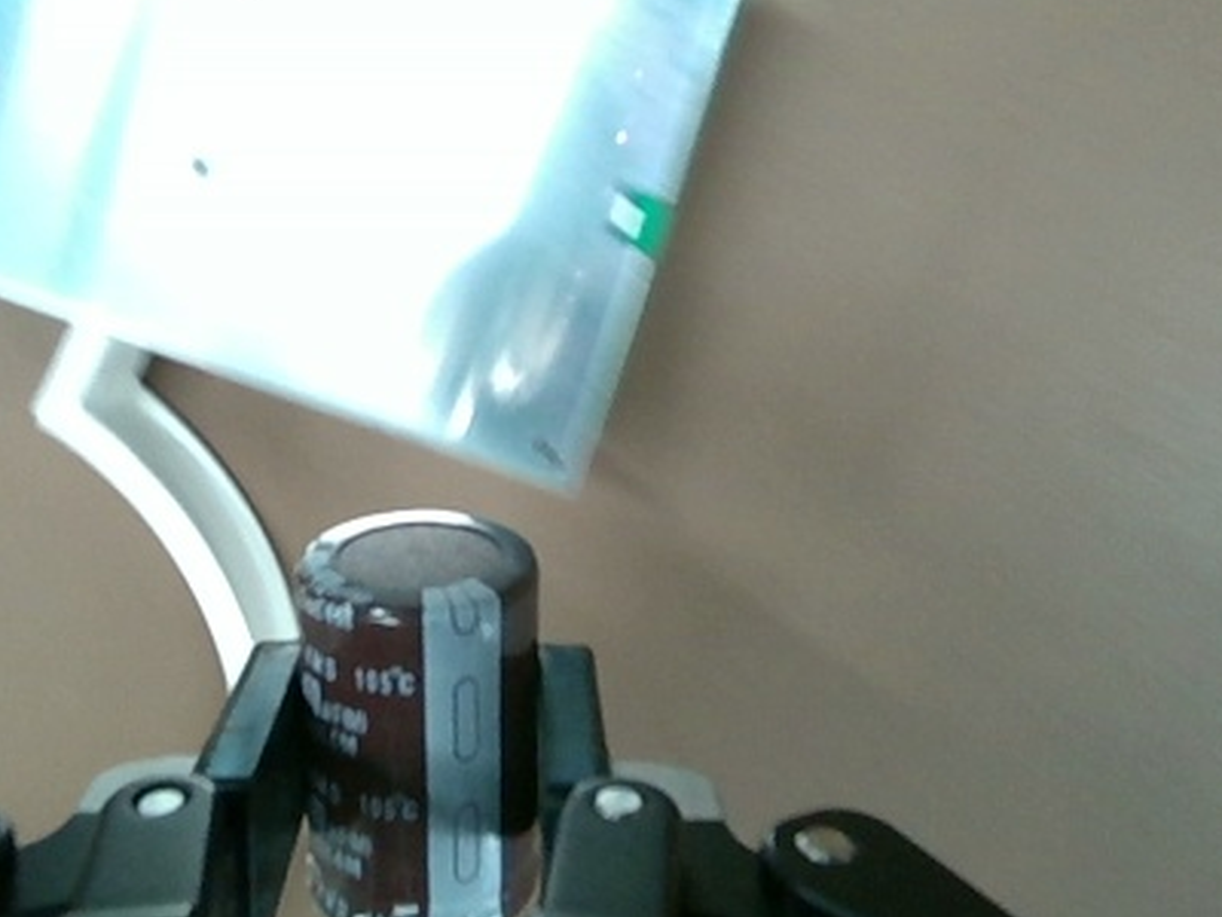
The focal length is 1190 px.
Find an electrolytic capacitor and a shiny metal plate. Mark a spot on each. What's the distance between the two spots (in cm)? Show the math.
Electrolytic capacitor: pixel (417, 600), depth ≈ 13.4 cm
Shiny metal plate: pixel (322, 102), depth ≈ 20.1 cm
Difference across the image ≈ 7.1 cm
Depth difference = 20.1 - 13.4 = 6.7 cm
Distance = √(difference across the image² + depth difference²) = √(7.1² + 6.7²) = 9.8 cm
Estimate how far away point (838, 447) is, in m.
0.23
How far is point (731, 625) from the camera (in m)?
0.24
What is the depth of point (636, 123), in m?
0.19
